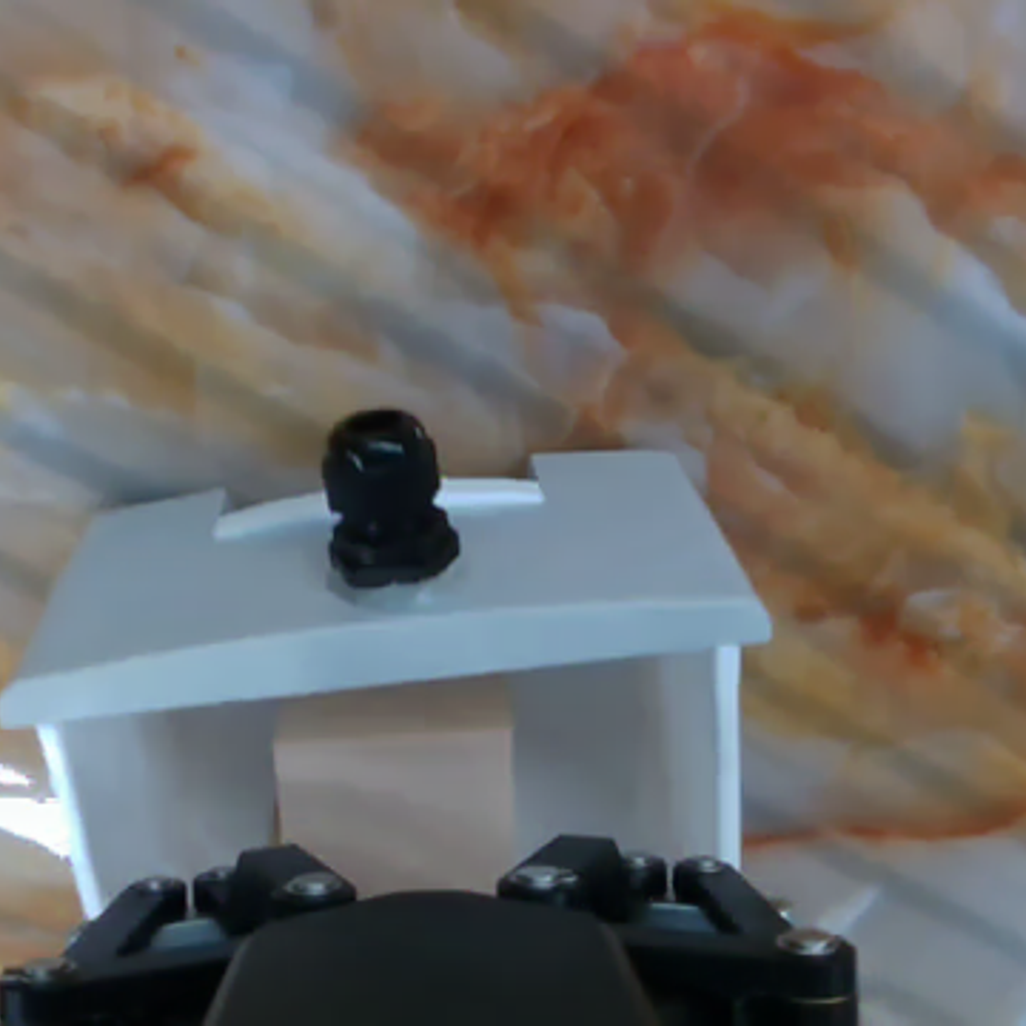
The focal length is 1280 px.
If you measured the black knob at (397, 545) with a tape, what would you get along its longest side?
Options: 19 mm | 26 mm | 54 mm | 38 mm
38 mm
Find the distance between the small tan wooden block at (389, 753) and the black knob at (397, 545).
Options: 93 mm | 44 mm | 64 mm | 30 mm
64 mm
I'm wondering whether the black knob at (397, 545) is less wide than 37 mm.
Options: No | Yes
Yes
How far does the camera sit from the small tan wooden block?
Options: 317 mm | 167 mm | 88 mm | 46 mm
317 mm
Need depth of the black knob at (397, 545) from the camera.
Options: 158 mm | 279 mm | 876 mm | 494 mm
279 mm
